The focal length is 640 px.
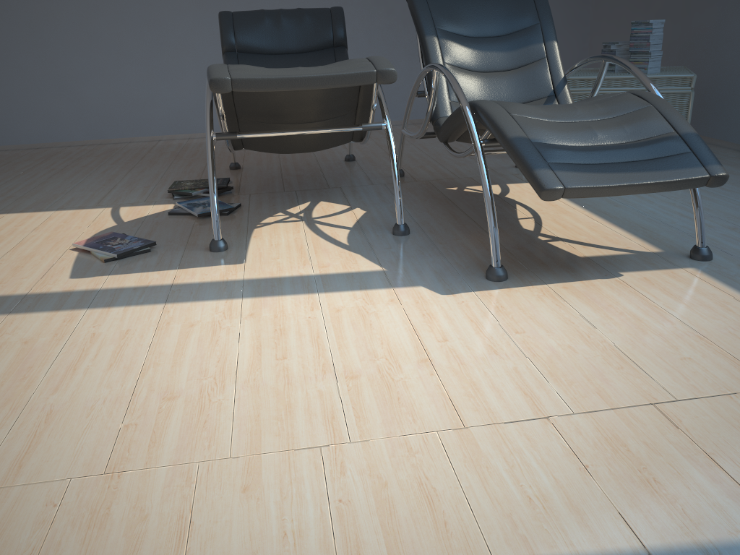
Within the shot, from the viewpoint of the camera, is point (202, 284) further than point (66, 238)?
No

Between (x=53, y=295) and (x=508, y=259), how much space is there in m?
1.62

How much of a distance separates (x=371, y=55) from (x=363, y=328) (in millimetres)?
4248

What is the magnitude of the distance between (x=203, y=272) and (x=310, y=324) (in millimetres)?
657

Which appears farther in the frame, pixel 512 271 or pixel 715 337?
pixel 512 271

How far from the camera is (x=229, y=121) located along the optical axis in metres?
2.91

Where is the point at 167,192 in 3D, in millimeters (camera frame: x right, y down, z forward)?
(-1152, -483, 3642)

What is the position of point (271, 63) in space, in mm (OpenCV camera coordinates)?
(-559, -1215, 3633)

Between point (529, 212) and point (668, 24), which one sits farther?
point (668, 24)

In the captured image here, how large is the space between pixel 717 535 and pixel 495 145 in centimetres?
151

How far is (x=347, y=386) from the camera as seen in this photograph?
1568 millimetres

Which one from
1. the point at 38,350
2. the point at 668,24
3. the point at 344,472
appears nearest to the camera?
the point at 344,472

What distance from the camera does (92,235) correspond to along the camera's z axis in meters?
2.90

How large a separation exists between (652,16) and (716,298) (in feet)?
12.1

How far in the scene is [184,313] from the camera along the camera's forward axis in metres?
2.02

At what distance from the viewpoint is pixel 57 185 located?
396 cm

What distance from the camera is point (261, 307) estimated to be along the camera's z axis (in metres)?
2.04

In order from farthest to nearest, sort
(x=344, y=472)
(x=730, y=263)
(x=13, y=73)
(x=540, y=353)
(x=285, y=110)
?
(x=13, y=73)
(x=285, y=110)
(x=730, y=263)
(x=540, y=353)
(x=344, y=472)

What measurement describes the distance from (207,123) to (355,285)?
1071 mm

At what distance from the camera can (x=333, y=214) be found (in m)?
3.04

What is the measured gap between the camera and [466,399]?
4.88 ft

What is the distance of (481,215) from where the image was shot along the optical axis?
2927mm

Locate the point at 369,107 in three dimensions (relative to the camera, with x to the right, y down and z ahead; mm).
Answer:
(-2, -785, 2955)
